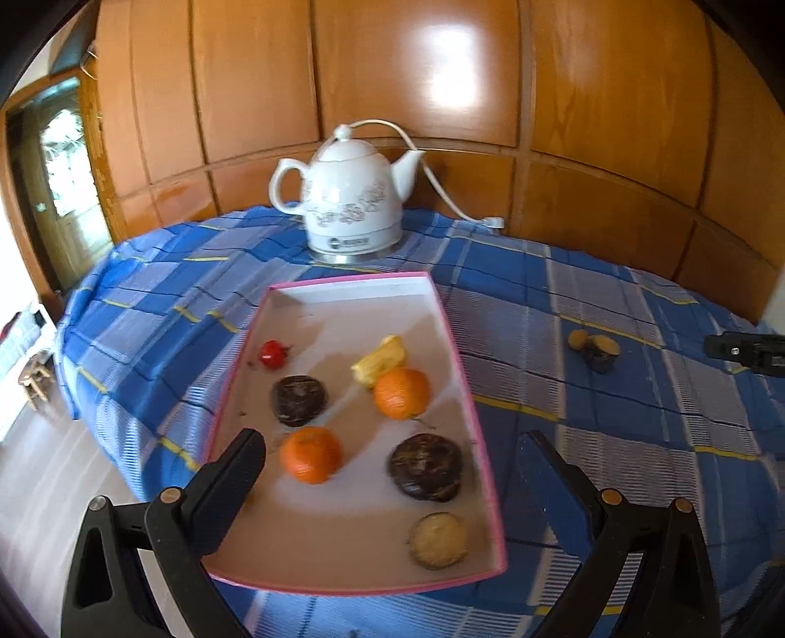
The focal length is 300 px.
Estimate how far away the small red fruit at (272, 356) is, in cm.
27.0
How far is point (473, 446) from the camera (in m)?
0.180
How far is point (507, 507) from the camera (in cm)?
16.9
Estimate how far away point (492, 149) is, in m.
0.420
